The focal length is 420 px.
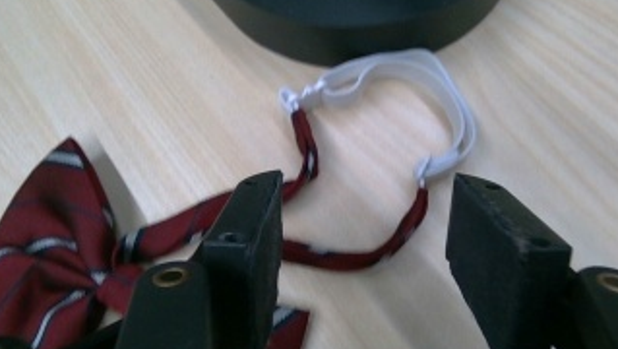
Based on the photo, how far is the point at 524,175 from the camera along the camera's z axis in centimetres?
16.0

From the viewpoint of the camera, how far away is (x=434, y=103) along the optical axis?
0.174 meters

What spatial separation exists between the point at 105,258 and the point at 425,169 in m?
0.122

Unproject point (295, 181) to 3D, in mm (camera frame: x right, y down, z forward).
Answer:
(-5, 3, 166)

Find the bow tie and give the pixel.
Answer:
(31, 222)

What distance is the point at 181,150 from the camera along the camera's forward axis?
0.590ft

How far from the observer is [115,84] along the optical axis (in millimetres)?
194

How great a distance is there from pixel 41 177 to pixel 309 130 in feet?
0.349

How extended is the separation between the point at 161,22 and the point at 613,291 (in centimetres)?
20.4

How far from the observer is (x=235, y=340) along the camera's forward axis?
0.241 ft

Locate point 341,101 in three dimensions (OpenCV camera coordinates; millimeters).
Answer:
(14, -31, 178)

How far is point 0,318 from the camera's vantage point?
0.152 meters

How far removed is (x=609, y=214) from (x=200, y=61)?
17.9 centimetres

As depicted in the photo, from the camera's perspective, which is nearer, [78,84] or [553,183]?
[553,183]

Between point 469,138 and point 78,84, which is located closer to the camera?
point 469,138

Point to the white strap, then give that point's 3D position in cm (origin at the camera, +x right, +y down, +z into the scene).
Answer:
(427, 70), at (4.9, -4.3, 17.3)

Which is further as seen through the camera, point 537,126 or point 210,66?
point 210,66

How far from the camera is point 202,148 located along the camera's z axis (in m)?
0.179

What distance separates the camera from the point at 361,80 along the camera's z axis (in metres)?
0.174
